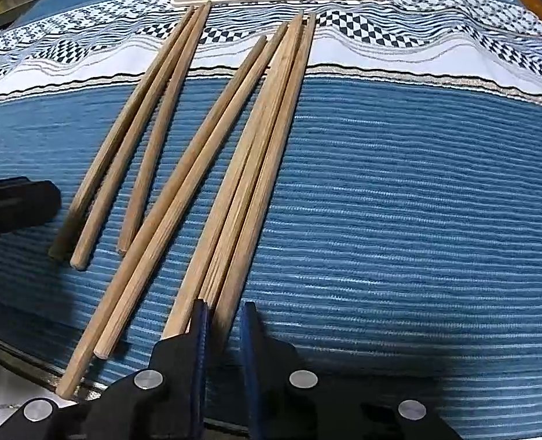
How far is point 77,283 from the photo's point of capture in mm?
142

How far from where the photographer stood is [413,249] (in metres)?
0.138

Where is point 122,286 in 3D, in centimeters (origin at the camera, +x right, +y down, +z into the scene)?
(-6.0, 2.7, 13.4)

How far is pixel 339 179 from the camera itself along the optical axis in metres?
0.158

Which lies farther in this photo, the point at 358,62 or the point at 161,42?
the point at 161,42

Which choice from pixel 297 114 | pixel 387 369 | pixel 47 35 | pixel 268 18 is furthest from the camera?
pixel 47 35

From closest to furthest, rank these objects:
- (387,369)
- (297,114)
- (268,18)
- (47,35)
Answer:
(387,369) → (297,114) → (268,18) → (47,35)

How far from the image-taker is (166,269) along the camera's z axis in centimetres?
14.3

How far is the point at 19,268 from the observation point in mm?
148

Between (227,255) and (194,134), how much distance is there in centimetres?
7.7

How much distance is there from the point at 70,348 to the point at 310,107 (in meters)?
0.166

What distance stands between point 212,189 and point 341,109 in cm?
8.1

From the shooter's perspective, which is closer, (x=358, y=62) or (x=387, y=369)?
(x=387, y=369)

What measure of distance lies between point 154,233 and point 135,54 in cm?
16.5

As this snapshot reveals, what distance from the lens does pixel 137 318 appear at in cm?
13.3

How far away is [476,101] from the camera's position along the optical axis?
0.178 metres

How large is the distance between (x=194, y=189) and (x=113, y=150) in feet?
0.196

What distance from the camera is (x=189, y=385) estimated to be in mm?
77

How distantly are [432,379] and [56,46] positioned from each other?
375 millimetres

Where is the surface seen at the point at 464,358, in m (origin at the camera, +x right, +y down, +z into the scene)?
(0.076, 0.051, 0.115)

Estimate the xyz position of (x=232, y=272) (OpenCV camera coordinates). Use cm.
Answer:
(-1.5, 2.0, 13.6)

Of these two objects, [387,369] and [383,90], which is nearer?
[387,369]

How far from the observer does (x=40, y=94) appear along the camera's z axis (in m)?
0.226
